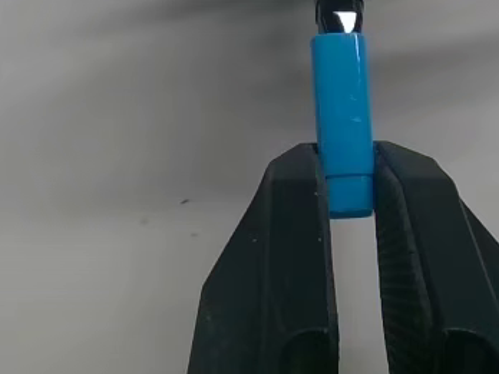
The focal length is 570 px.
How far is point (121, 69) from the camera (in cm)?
21.9
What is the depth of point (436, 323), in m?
0.061
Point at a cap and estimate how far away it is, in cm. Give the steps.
Position in the image: (341, 116)
Endpoints: (338, 32), (349, 216)
Apparent span = sqrt((349 - 338)^2 + (216 - 32)^2) = 184 px
Real span: about 3.4 cm
Depth = focal length * real span / apparent span = 570 * 3.4 / 184 = 10.5 cm
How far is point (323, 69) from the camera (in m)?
0.104
